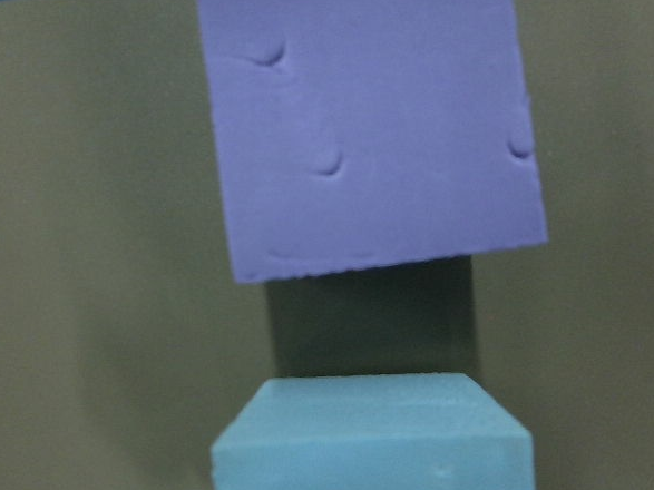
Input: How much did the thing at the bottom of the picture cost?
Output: The photo doesn't show what it cost, so I can't tell.
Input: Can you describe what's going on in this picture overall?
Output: It's a slightly blurry close-up of two blocky pieces against a plain, dull grey-green background. A purple, square-looking piece with a few small bumps is at the top, and a light blue one with a sloping face is at the bottom, both cut off by the edges of the photo. Between them is a darker patch.
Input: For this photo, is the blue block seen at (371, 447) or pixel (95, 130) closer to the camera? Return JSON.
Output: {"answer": "blue block seen at (371, 447)"}
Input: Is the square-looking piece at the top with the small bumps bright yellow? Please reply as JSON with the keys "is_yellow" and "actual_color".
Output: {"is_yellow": false, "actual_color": "purple"}
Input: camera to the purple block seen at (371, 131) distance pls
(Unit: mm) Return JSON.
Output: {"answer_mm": 99}
